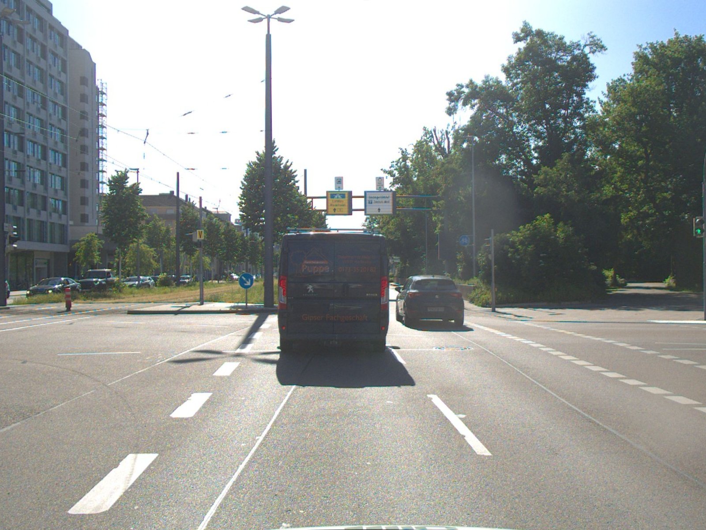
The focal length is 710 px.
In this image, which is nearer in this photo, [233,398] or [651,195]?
[233,398]

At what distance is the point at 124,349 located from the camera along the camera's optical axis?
44.6ft

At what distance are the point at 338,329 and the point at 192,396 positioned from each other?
4227 mm

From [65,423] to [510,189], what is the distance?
37435 mm

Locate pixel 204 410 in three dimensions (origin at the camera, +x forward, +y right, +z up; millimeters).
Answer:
(7758, -1608, -1497)

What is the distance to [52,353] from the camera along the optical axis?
42.6ft

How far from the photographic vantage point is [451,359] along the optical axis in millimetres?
12247

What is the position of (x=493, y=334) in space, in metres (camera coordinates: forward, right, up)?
(17.03, 3.38, -1.59)

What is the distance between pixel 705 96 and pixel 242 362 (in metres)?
47.5

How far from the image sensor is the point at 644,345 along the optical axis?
47.0 ft

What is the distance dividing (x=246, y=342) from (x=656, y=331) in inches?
398

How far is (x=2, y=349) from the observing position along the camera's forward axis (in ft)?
45.5

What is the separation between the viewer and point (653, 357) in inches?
485

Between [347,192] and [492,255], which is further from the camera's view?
[347,192]

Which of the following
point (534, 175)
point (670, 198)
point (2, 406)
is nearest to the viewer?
point (2, 406)

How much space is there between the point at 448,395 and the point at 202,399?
9.75ft

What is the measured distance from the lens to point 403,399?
8.52 metres

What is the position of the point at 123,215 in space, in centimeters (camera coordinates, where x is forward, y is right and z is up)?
(4634, -1484, 306)

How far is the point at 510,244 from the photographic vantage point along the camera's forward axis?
36.9 meters

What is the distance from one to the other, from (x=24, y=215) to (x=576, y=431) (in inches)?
3198

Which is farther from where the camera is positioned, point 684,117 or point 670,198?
point 670,198

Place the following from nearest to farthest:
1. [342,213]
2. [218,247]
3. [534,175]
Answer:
1. [534,175]
2. [342,213]
3. [218,247]

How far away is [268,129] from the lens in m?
31.4
